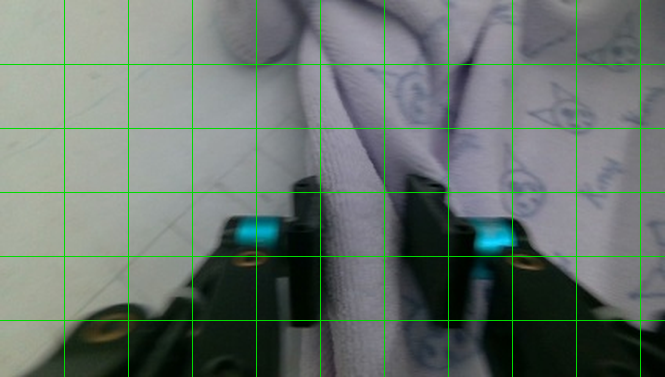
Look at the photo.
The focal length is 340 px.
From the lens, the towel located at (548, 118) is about 5.2 inches away.
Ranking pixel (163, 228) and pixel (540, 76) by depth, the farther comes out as pixel (540, 76).
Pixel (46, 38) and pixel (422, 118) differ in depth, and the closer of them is pixel (422, 118).
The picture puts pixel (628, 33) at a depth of 6.0 inches.
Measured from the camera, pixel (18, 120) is 4.7 inches away.
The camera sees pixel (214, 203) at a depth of 4.4 inches.
